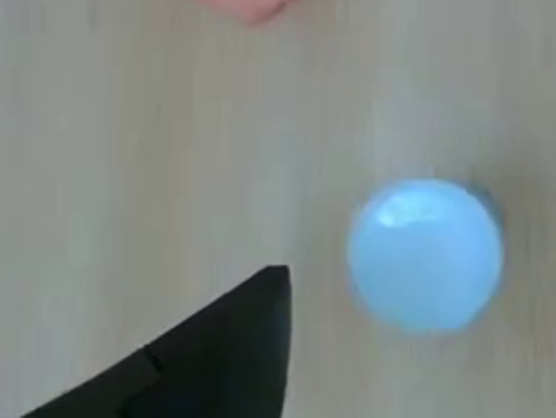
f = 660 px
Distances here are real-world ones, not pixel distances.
the spot at pixel [225, 74] distance from the spot at pixel [355, 372]:
8.9 centimeters
less depth (the spot at pixel [355, 372] vs the spot at pixel [56, 92]):
The spot at pixel [355, 372]
depth of the spot at pixel [45, 302]:
21.0 centimeters
line length the spot at pixel [210, 21] to the spot at pixel [143, 98]:
3.0 centimeters
